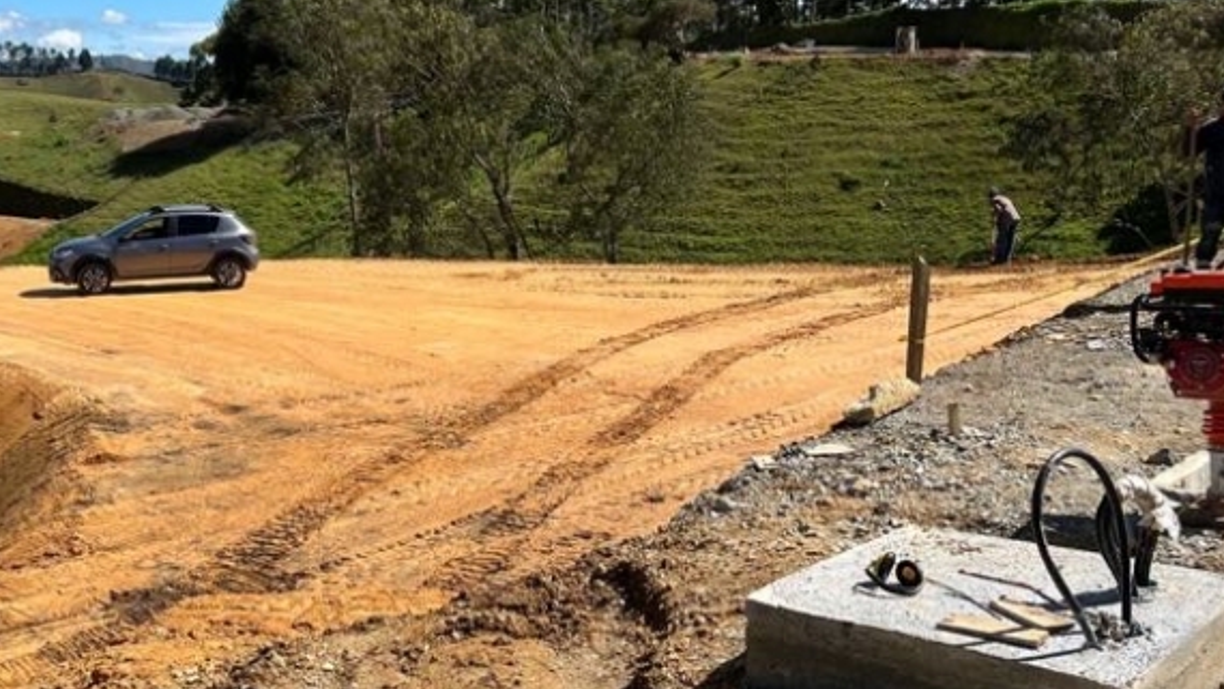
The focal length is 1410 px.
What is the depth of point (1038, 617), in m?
6.062
